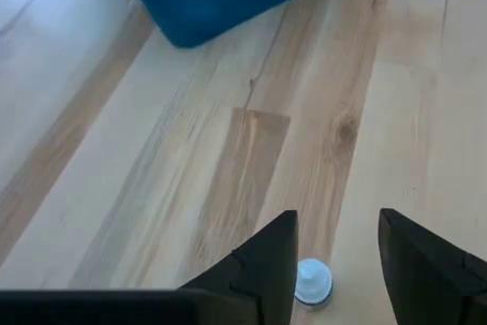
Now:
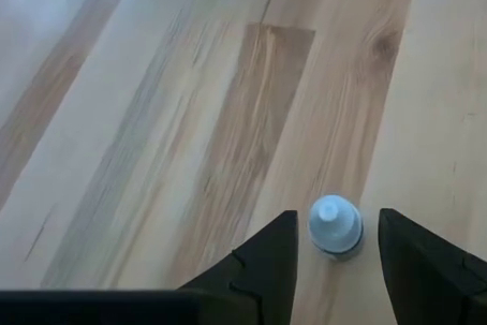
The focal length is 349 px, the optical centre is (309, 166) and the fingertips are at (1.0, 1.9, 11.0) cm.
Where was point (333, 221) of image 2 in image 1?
[311, 278]
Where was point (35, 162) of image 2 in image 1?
[37, 225]
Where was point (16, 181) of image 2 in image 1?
[17, 242]
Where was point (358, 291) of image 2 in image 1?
out of view
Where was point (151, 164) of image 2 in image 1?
[149, 228]
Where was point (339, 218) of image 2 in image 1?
[315, 276]
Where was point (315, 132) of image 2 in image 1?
[292, 202]
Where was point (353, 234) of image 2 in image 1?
[325, 289]
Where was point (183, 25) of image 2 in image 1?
[178, 105]
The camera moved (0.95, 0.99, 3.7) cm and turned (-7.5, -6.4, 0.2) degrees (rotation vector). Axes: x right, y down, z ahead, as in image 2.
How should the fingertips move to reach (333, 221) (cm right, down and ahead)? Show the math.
Match in image 1: (311, 278)
Lens distortion: small, but there's too little parallax to triangulate reliably
Estimated depth ≈ 11.7 cm
Right of the camera = (x - centre x) * depth / focal length = (333 - 309) * 11.7 / 349 = 0.8 cm
Down from the camera = (y - centre y) * depth / focal length = (221 - 166) * 11.7 / 349 = 1.8 cm
From the fingertips = (right, down, depth) - fingertips = (0.8, 1.8, 11.7) - (1.0, 1.9, 11.0) = (-0.2, -0.1, 0.7) cm
Between the fingers? maybe
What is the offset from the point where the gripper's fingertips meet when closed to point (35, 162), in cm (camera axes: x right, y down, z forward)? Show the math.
Match in image 1: (37, 225)
Lens distortion: small
Without the rotation = (37, 225) rotated by (7.5, 6.4, -0.2) degrees = (98, 177)
Shift in x = 98 - 35 = 63 px
Pixels from centre = 98 - 309 = -211 px
Depth = (focal length * move right - pixels from centre * move ahead) / shift = (349 * 0.95 - (-211) * 3.7) / 63 = (331.55 - (-780.7)) / 63 = 1112.25 / 63 = 17.7 cm
Right of the camera ≈ -14.1 cm
Down from the camera ≈ -0.2 cm
From the fingertips = (right, down, depth) - fingertips = (-14.1, -0.2, 17.7) - (1.0, 1.9, 11.0) = (-15.1, -2.1, 6.7) cm
Between the fingers? no
